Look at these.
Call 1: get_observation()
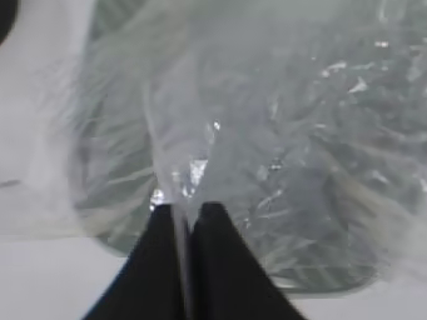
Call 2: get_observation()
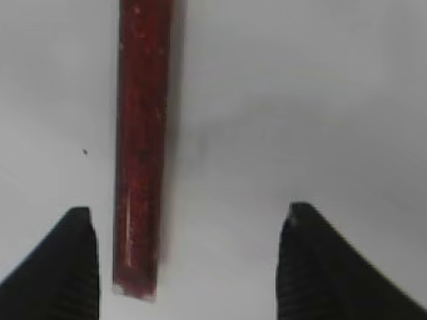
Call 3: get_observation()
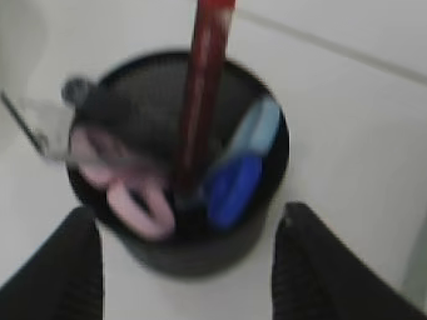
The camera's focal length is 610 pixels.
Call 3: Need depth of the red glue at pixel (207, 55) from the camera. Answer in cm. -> 19.0
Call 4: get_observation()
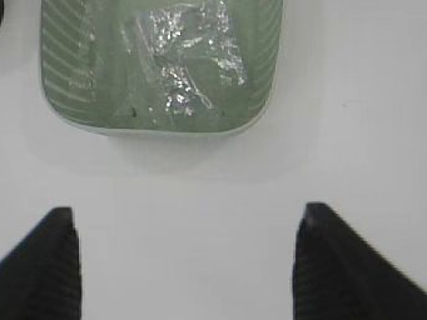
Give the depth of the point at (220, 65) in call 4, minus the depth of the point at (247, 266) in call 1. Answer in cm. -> 36.1
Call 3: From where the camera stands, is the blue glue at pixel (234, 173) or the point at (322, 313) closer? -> point at (322, 313)
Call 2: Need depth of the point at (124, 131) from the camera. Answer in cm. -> 16.8
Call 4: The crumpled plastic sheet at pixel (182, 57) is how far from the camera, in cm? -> 45.8
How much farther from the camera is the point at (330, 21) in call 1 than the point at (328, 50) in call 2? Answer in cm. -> 18.4
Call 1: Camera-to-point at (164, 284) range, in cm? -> 9.0
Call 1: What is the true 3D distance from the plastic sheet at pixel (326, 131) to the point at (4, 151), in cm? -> 18.3
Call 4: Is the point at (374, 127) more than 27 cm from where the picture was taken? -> Yep
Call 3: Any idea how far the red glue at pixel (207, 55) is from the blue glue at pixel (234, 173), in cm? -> 4.3
